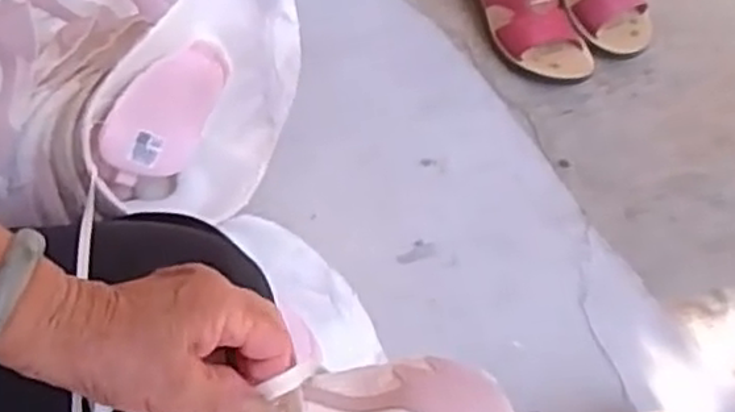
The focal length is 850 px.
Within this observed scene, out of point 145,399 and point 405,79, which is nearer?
point 145,399

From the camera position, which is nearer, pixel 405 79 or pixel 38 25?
pixel 38 25

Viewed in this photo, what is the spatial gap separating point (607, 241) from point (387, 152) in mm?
229

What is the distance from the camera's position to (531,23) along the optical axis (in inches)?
36.32

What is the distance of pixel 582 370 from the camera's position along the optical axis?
848 mm

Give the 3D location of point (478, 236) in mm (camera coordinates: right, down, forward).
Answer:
(103, 26, 879)

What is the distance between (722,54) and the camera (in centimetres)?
102.6

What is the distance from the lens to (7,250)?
0.33m

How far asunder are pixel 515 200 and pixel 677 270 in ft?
0.53

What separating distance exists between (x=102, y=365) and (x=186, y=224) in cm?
16.5

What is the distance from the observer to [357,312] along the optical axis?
73.7 cm

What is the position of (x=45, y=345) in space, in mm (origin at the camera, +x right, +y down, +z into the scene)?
(-128, 56, 327)

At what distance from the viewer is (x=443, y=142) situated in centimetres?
91.3

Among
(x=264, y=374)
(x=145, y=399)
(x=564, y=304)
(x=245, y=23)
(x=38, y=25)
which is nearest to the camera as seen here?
(x=145, y=399)

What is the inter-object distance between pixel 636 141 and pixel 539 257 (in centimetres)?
18.2

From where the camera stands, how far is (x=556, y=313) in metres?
0.86

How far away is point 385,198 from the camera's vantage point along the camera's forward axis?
882 millimetres

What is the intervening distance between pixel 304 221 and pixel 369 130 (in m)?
0.12

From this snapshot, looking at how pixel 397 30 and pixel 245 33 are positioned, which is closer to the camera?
pixel 245 33

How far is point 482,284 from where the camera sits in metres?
0.86

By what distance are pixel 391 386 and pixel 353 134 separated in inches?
19.29

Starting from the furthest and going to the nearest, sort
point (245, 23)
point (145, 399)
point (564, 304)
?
point (564, 304), point (245, 23), point (145, 399)

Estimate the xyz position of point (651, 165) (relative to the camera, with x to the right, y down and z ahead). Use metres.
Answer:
(0.283, -0.048, 0.948)
